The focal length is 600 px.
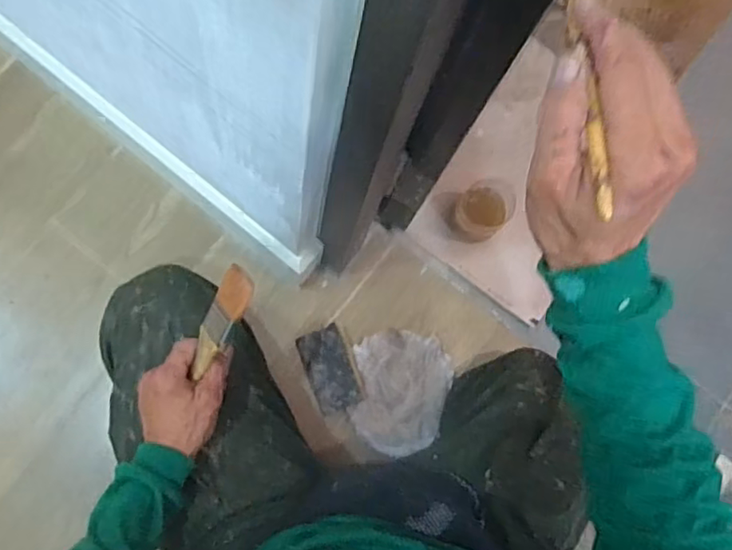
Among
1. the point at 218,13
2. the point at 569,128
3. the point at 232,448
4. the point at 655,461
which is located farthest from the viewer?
the point at 232,448

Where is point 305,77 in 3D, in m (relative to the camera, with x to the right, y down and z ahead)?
(-0.042, -0.130, 0.424)

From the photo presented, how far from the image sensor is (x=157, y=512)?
19.87 inches

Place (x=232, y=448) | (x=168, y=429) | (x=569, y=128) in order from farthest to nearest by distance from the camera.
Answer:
(x=232, y=448) → (x=168, y=429) → (x=569, y=128)

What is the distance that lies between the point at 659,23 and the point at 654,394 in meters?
0.894

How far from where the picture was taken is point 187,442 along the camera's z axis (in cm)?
53.8

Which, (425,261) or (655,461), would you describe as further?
(425,261)

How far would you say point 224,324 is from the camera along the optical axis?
556mm

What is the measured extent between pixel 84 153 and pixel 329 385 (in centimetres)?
50.0

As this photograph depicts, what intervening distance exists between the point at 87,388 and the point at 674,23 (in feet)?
3.542

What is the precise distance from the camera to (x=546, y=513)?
0.617m

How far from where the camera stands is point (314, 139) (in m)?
0.514

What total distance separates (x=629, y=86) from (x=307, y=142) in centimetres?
27.6

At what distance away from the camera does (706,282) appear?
103.4 cm

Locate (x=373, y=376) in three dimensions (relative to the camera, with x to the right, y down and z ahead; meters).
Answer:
(0.010, 0.152, 0.867)

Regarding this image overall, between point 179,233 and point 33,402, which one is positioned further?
point 179,233

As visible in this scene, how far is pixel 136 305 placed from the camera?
0.672 m

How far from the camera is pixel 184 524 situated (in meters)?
0.542

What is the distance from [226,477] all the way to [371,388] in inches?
13.12

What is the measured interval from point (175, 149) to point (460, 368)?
0.500m

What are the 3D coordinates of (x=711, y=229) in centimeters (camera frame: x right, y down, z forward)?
(58.7, -7.1, 105.8)

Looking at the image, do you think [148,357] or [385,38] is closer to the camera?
[148,357]

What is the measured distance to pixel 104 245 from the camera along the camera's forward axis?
0.874 metres
